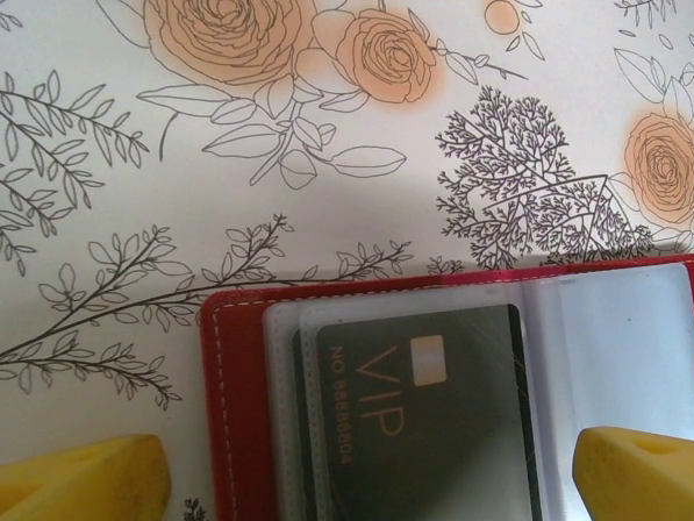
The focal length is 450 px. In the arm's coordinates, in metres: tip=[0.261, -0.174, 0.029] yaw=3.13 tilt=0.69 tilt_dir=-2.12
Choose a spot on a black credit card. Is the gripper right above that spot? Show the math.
Black credit card: pixel (424, 442)
Where the gripper would land: (373, 439)
Gap right in the picture ≈ 0.013 m
Gap up in the picture ≈ -0.002 m
Picture right, in the arm's axes = (cos(yaw), sin(yaw)) = (cos(3.13), sin(3.13)) = (-1.000, 0.012)
Picture up, in the arm's axes = (-sin(yaw), cos(yaw)) = (-0.012, -1.000)
Move = gap right × picture right + gap up × picture up = 0.013 × (-1.000, 0.012) + (-0.002) × (-0.012, -1.000) = (-0.013, 0.002) m
Target = tip + move = (0.261, -0.174) + (-0.013, 0.002) = (0.248, -0.172) m
Distance to move = √((-0.013)² + 0.002²) = 0.013 m
Lined up (within 0.02 m)? 0.013 < 0.02, so yes
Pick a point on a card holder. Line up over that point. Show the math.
Card holder: pixel (227, 397)
Where the gripper would land: (373, 439)
Gap right in the picture ≈ -0.030 m
Gap up in the picture ≈ 0.010 m
Picture right, in the arm's axes = (cos(yaw), sin(yaw)) = (cos(3.13), sin(3.13)) = (-1.000, 0.012)
Picture up, in the arm's axes = (-sin(yaw), cos(yaw)) = (-0.012, -1.000)
Move = gap right × picture right + gap up × picture up = -0.030 × (-1.000, 0.012) + 0.010 × (-0.012, -1.000) = (0.030, -0.010) m
Target = tip + move = (0.261, -0.174) + (0.030, -0.010) = (0.291, -0.184) m
Distance to move = √(0.030² + (-0.010)²) = 0.032 m
Lined up before moving (within 0.02 m)? 0.032 ≥ 0.02, so no
